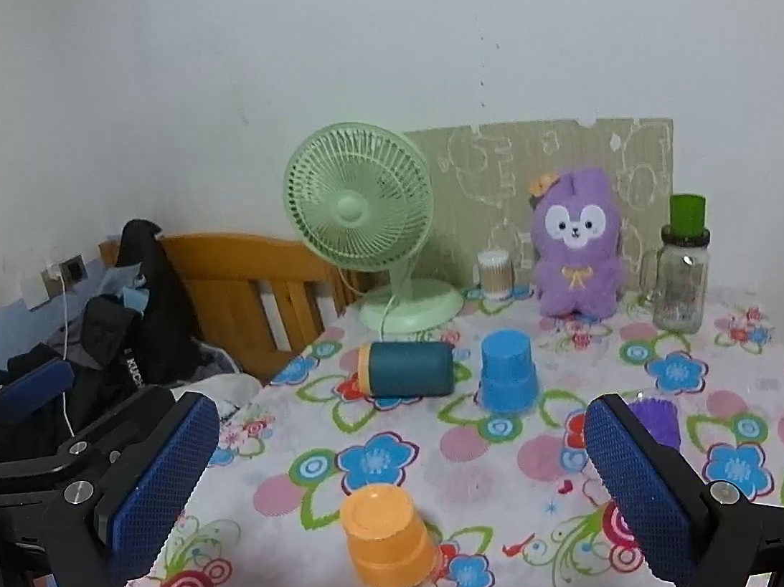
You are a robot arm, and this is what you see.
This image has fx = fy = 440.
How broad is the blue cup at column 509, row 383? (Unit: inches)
2.3in or so.
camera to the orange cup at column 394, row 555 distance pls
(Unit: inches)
I'd say 10.4in.
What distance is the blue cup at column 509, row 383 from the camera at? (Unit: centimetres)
About 44.8cm from the camera.
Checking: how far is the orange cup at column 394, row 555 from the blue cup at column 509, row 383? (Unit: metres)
Somewhere around 0.234m.
